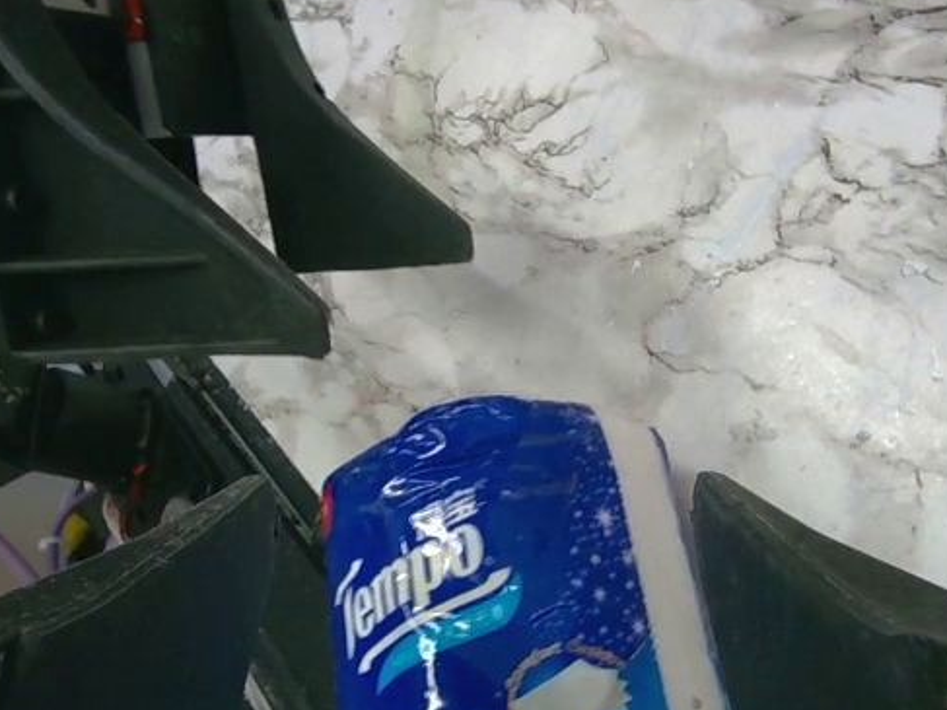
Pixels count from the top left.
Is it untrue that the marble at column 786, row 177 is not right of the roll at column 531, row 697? Yes.
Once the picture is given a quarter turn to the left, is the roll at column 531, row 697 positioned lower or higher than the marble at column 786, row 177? Lower.
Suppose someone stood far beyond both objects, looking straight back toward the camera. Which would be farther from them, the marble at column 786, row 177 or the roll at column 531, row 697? The roll.
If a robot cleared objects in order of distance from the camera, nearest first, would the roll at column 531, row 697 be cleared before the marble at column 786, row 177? Yes.
